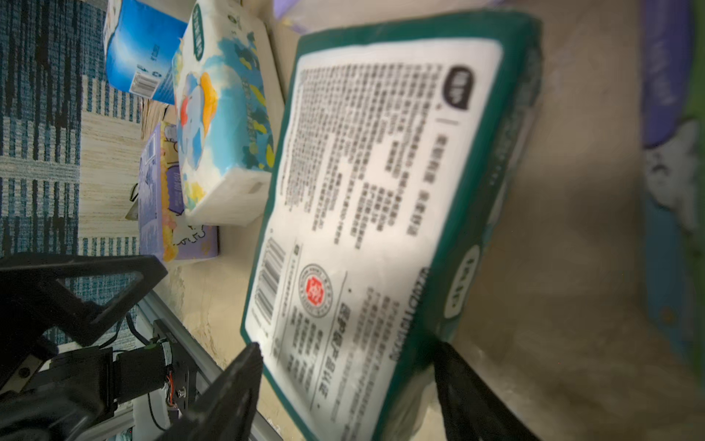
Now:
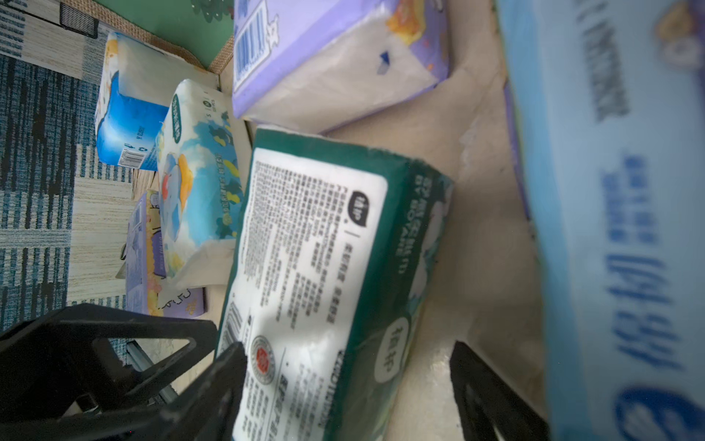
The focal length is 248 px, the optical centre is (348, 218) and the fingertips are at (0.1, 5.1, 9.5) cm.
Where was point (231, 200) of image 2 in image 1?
[258, 129]
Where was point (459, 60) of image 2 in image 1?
out of view
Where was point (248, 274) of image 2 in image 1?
[291, 203]
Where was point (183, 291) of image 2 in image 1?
[199, 230]
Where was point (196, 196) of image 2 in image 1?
[221, 119]
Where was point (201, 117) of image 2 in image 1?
[225, 33]
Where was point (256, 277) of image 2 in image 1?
[305, 201]
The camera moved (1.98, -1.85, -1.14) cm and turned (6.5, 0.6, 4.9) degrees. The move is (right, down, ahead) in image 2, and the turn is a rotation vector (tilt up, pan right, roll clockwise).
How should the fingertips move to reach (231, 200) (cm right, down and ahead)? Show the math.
Same point in image 1: (258, 129)
Lens distortion: small, but non-square pixels can throw off triangulation
Depth by eye ≈ 18.5 cm
Right of the camera = (x - centre x) * depth / focal length = (231 - 348) * 18.5 / 248 = -8.7 cm
Down from the camera = (y - centre y) * depth / focal length = (200 - 218) * 18.5 / 248 = -1.3 cm
From the fingertips = (right, down, depth) - fingertips = (-8.7, -1.3, 18.5) - (0.1, 5.1, 9.5) = (-8.8, -6.4, 9.0) cm
Between the fingers? no
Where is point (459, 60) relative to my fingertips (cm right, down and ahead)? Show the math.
Same point in image 1: out of view, so can't triangulate
Depth by eye ≈ 11.1 cm
Right of the camera ≈ 5.0 cm
Down from the camera ≈ -6.6 cm
From the fingertips = (right, down, depth) - fingertips = (5.0, -6.6, 11.1) - (0.1, 5.1, 9.5) = (4.9, -11.7, 1.6) cm
Between the fingers? no
